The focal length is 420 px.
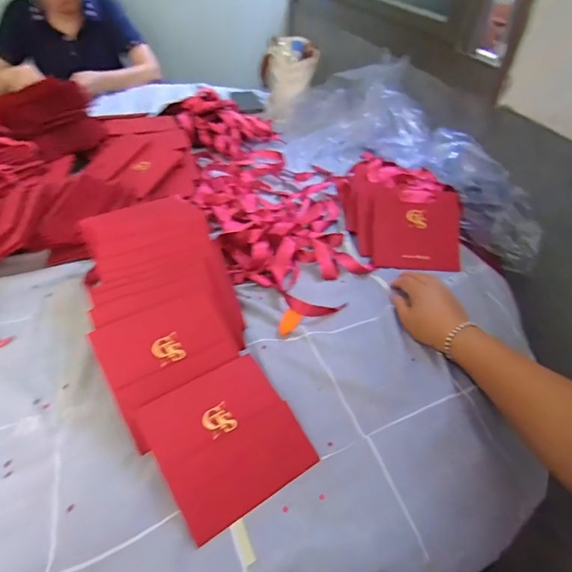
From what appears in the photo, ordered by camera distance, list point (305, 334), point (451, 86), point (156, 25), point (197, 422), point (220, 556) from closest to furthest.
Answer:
1. point (220, 556)
2. point (197, 422)
3. point (305, 334)
4. point (451, 86)
5. point (156, 25)

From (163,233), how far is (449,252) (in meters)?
0.450

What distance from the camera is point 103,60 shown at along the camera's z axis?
1396mm

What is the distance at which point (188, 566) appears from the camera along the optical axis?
0.355 meters

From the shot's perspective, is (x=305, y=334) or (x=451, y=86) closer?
(x=305, y=334)

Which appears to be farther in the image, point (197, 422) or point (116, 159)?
point (116, 159)

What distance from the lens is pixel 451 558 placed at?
395mm

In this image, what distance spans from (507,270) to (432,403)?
0.395 meters

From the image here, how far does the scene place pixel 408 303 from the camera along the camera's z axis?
57.5cm

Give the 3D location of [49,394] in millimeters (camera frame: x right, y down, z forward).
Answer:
(-271, 124, 477)

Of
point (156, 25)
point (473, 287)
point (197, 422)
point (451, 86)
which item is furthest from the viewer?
point (156, 25)

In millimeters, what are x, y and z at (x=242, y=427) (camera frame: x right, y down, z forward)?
(-44, 145, 430)

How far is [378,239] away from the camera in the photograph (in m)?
0.700

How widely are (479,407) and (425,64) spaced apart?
0.832 meters

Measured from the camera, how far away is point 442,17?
87.6cm

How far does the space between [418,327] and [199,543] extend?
361 mm

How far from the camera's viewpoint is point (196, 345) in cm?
47.9

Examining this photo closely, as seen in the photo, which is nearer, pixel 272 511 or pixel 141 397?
pixel 272 511

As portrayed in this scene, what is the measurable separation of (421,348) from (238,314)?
0.244m

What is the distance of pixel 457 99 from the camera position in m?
0.907

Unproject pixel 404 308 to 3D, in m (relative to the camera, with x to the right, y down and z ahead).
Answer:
(0.164, 0.031, 0.576)

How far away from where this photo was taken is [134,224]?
525mm

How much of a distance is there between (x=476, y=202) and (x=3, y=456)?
827 mm
